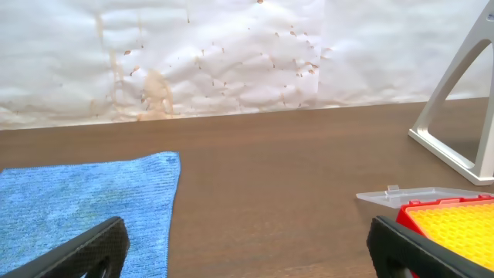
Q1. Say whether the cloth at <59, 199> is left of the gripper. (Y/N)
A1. Y

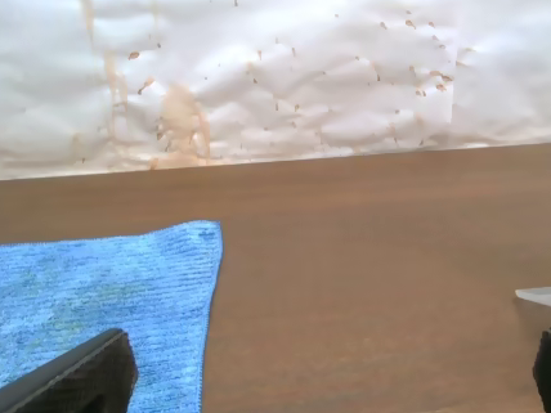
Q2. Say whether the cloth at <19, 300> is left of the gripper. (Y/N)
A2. Y

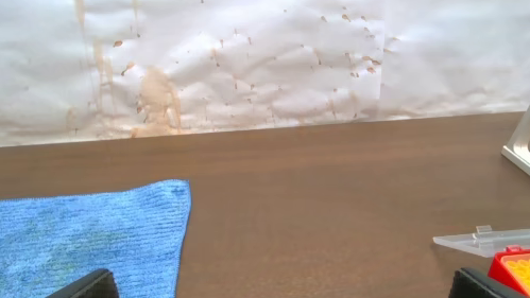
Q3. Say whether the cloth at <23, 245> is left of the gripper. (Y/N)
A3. Y

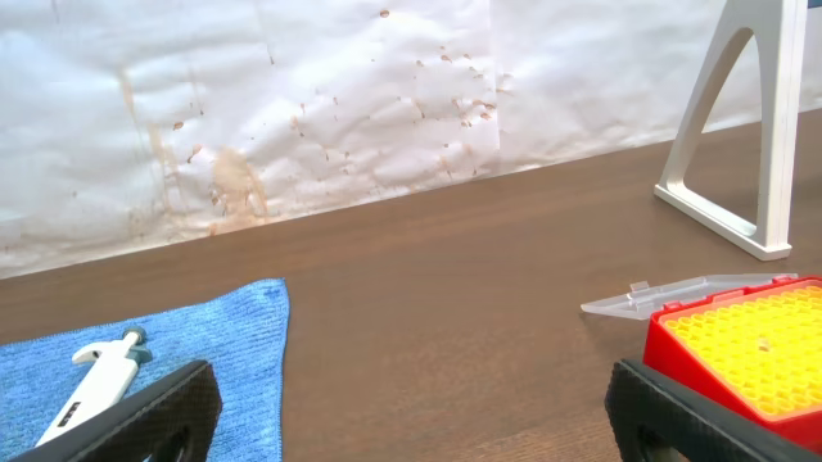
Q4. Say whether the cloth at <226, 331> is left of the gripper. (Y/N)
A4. Y

